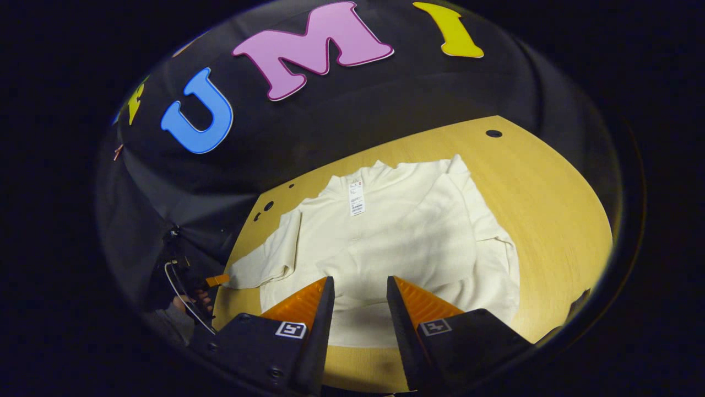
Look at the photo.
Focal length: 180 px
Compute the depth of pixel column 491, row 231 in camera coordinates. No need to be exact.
Its depth is about 9 inches.
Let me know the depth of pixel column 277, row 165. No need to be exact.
That's 24 inches.
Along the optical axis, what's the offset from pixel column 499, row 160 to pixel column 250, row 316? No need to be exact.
Just about -10 inches.
